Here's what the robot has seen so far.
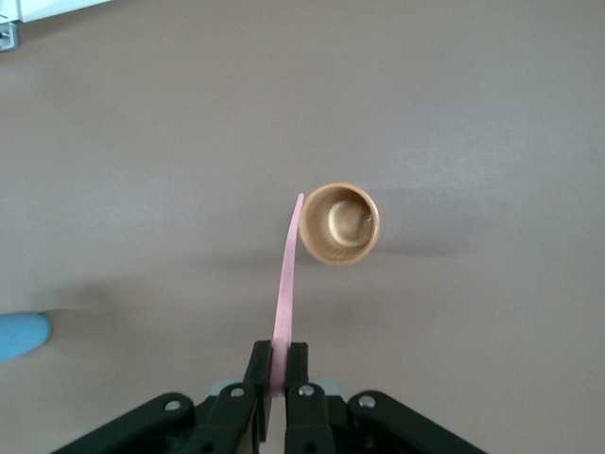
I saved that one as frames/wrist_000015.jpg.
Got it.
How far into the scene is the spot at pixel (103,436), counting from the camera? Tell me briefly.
About 9.5 centimeters from the camera.
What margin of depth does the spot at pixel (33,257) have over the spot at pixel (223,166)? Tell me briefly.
The spot at pixel (33,257) is 9.9 centimeters farther back.
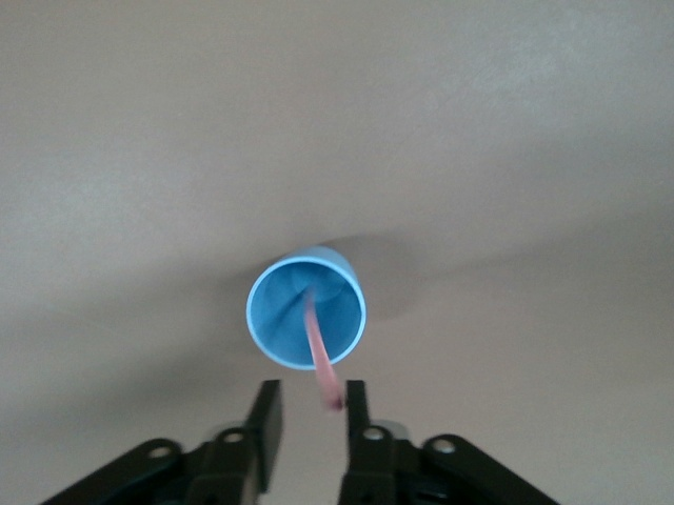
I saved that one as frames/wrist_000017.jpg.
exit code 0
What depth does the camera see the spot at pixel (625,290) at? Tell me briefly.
The depth is 36.5 centimeters.
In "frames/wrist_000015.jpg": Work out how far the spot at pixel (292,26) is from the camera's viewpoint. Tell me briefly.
Roughly 48.7 centimeters from the viewpoint.
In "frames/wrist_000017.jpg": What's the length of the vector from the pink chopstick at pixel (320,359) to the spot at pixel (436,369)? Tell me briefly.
Straight line: 20.2 centimeters.
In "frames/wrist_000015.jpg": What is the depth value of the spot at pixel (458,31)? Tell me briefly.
Close to 43.7 centimeters.
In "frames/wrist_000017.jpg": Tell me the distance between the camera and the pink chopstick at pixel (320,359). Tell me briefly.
I'd estimate 22.3 centimeters.
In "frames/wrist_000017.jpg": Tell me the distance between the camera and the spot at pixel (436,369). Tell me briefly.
I'd estimate 38.9 centimeters.
